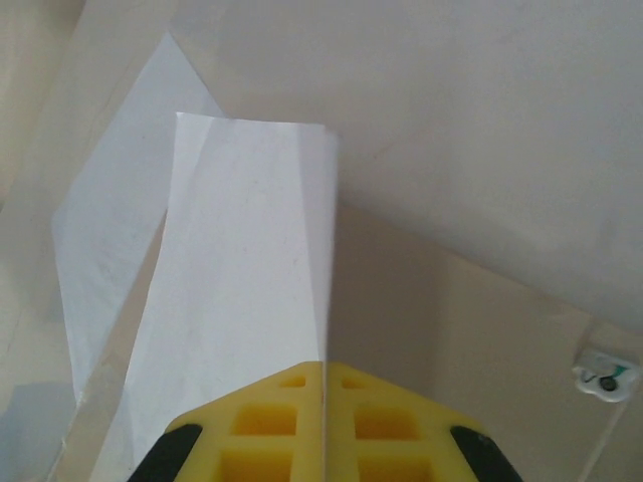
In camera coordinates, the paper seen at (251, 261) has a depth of 17.9 centimetres.
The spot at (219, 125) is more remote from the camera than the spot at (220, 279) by 3.5 centimetres.
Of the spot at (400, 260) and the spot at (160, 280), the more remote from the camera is the spot at (160, 280).
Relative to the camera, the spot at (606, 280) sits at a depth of 10.6 centimetres.
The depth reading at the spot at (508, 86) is 13.5 centimetres.
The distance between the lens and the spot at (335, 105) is 18.3 centimetres.
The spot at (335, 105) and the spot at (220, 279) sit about 9.8 centimetres from each other.
